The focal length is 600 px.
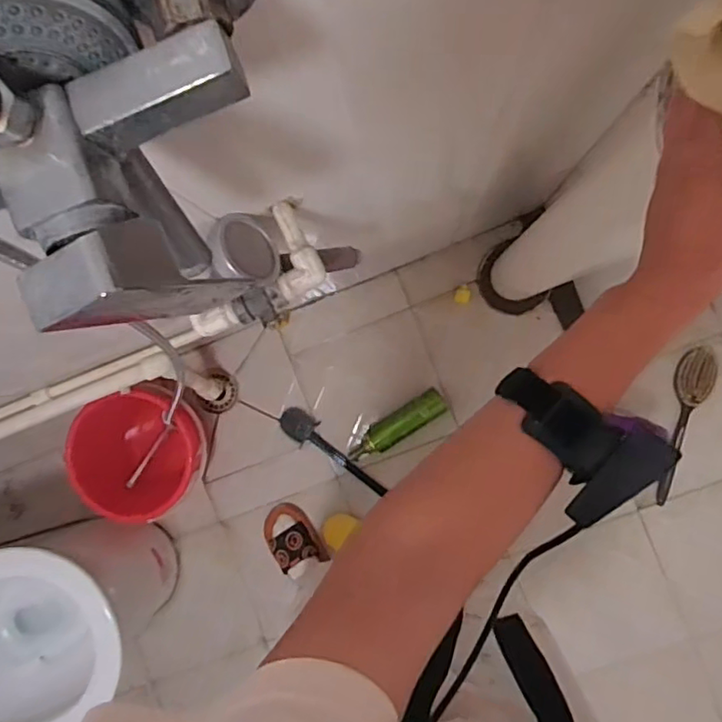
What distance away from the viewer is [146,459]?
1312 millimetres

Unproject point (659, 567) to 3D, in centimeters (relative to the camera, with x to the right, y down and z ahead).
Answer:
(67.2, 46.6, 134.6)

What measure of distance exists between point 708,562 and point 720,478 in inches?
7.53

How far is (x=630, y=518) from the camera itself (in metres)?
1.357

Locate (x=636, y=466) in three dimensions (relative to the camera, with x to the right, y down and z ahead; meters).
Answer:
(0.163, 0.063, 0.354)

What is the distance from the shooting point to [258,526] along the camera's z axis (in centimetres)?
138.6

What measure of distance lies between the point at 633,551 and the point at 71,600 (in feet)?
3.998

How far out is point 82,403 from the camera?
114.0 cm

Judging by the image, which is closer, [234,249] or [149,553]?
[234,249]

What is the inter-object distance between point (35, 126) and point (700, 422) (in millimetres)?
1393

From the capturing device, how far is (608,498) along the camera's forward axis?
1.179ft

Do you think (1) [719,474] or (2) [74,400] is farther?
(1) [719,474]

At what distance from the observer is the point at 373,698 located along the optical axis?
0.273m

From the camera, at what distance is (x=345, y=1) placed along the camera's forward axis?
0.330 metres

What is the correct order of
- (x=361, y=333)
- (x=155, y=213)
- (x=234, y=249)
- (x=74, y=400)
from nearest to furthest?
(x=155, y=213)
(x=234, y=249)
(x=74, y=400)
(x=361, y=333)

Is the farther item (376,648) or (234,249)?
(234,249)

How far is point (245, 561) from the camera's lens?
137.6 centimetres

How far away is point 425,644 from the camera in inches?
13.07

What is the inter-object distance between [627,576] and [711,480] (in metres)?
0.285

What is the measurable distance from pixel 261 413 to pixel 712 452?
100.8 centimetres

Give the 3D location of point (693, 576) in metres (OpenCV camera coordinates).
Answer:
(0.745, 0.482, 1.336)

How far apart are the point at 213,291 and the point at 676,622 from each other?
1436 mm

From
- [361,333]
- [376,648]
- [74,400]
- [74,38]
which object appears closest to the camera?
[74,38]
